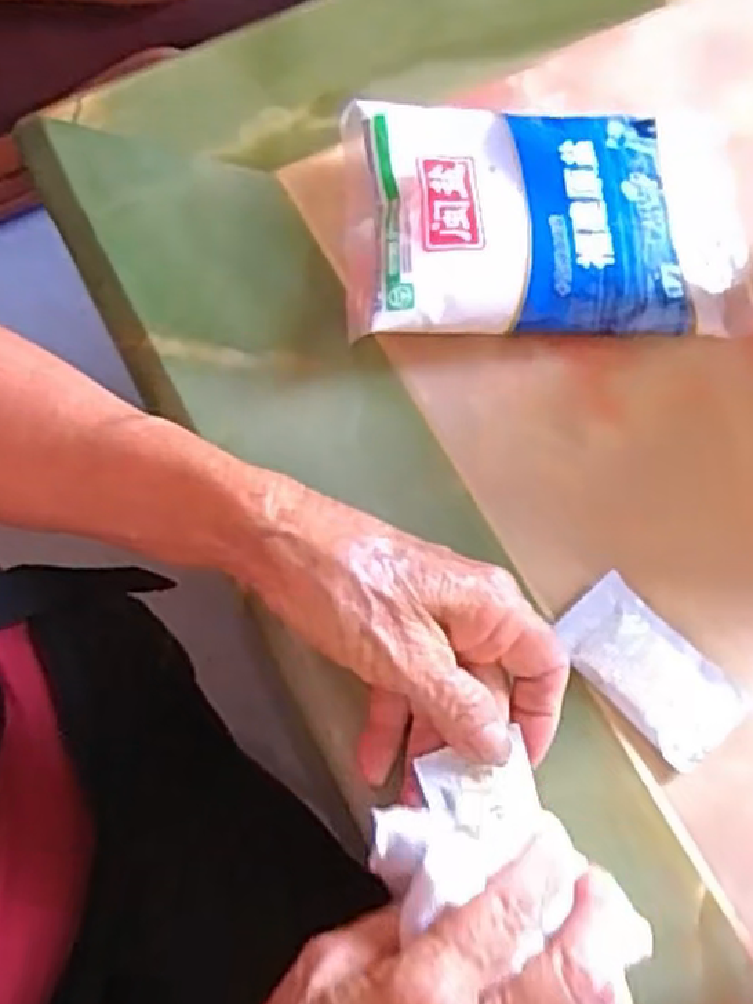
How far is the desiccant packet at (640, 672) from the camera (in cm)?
38.5
